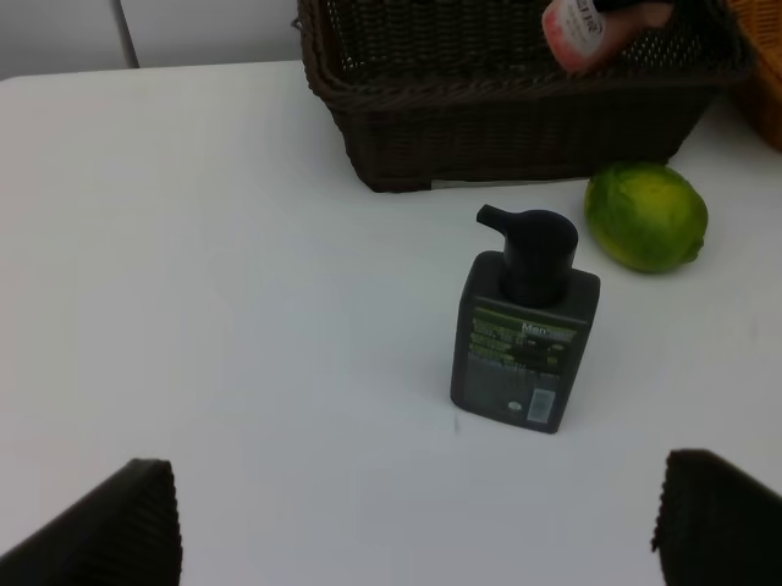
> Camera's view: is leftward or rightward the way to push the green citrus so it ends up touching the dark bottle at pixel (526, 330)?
leftward
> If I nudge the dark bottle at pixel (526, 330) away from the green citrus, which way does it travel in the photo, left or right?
left
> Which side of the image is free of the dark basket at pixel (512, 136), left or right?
left
